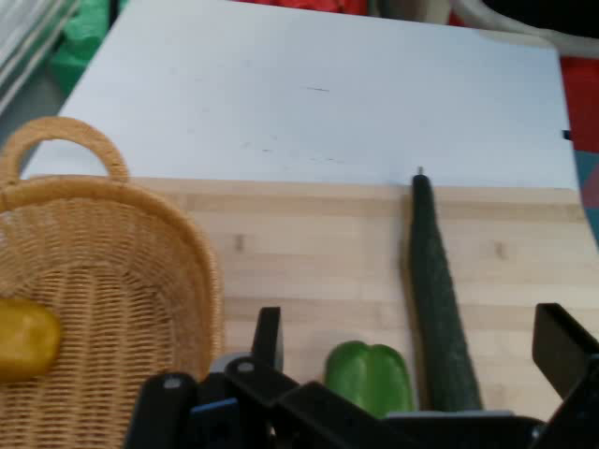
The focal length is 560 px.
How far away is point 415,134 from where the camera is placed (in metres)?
0.650

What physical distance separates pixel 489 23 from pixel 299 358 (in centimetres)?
55.3

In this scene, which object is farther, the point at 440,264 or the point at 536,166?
the point at 536,166

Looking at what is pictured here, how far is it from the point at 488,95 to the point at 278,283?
0.371 meters

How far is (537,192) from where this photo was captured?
58.3 cm

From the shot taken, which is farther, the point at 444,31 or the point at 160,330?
the point at 444,31

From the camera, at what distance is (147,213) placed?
48.8cm

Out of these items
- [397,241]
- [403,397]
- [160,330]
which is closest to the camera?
[403,397]

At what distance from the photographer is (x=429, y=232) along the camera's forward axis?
502 millimetres

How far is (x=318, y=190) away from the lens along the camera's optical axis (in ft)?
1.898

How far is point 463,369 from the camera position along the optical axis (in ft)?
1.398

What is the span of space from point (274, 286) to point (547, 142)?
0.361m

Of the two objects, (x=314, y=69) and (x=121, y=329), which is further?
(x=314, y=69)

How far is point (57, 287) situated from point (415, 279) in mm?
310

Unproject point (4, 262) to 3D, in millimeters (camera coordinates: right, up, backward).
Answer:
(-258, -33, -498)

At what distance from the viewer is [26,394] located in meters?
0.439

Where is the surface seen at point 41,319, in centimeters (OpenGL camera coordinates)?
(-19.5, -7.2, -43.2)

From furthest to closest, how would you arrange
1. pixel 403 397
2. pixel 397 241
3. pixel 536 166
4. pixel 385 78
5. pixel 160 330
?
1. pixel 385 78
2. pixel 536 166
3. pixel 397 241
4. pixel 160 330
5. pixel 403 397

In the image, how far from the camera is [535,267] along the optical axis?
0.527m

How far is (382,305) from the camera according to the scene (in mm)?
498

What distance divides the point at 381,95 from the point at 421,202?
21.5 cm

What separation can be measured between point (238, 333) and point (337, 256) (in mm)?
118

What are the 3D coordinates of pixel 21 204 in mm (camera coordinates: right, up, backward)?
(-236, 17, -485)
